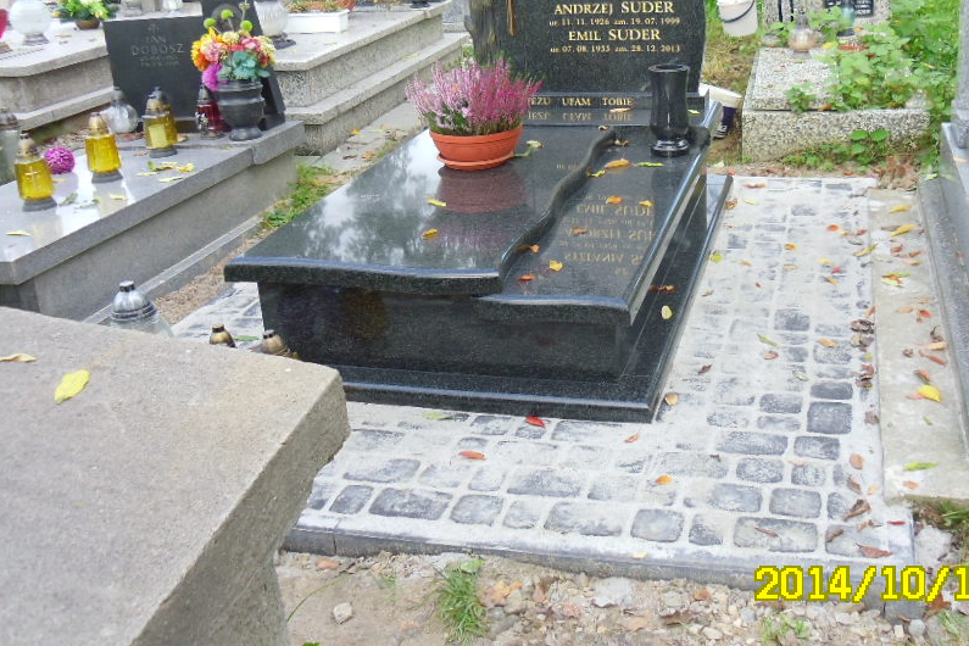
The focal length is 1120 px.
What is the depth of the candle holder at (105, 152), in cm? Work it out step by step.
Opposite edges: (94, 113), (108, 181)
Actual size ≈ 22.2 cm
Size in the image = √((108 − 94)² + (181 − 113)²) = 69 px
Distance from the camera = focal length × actual size / size in the image = 1120 × 22.2 / 69 = 360.3 cm
